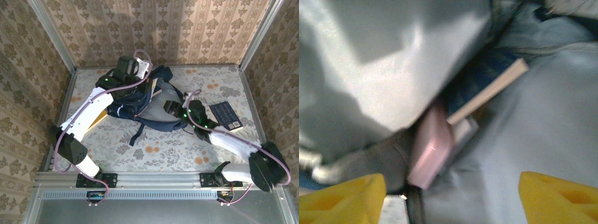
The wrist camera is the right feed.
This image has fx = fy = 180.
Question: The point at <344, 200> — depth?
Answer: Somewhere near 6.7 centimeters.

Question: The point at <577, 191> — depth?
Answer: Somewhere near 7.1 centimeters.

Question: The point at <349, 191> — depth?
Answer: Somewhere near 7.1 centimeters.

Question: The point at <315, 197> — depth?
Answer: Somewhere near 6.8 centimeters.

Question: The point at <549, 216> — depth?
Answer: Somewhere near 6.8 centimeters.

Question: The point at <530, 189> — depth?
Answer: Somewhere near 8.2 centimeters.

